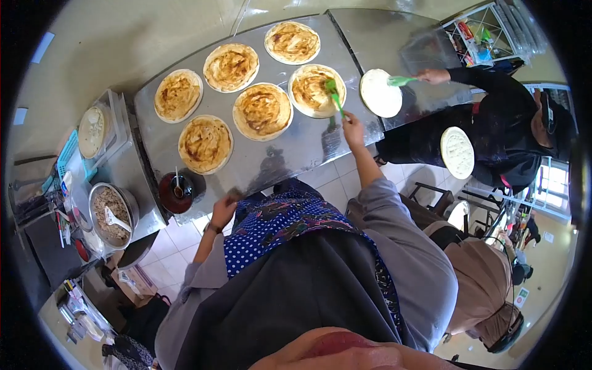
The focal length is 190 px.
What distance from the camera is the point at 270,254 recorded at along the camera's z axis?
0.209 metres

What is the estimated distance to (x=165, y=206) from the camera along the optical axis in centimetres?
56.8

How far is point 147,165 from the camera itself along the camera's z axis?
569 mm

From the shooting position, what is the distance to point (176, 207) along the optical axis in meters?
0.578

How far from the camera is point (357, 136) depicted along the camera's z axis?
0.506 m

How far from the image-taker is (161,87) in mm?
511

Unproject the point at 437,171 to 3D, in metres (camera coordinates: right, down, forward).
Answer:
(1.504, -0.114, 1.596)

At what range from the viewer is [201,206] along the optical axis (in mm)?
659

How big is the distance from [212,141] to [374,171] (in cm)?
51.2

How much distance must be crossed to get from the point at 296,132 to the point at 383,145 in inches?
31.23

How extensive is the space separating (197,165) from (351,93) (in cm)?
62.2

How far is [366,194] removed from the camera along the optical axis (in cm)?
44.4

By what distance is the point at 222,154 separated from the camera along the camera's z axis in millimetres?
595

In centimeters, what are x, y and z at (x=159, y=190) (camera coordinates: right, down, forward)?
(-49.7, 2.8, 56.0)

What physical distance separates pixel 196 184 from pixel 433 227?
3.375ft

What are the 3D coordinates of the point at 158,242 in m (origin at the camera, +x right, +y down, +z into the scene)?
(-1.254, 0.551, 1.336)

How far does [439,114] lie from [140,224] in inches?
56.30

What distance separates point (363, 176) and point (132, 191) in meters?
0.796
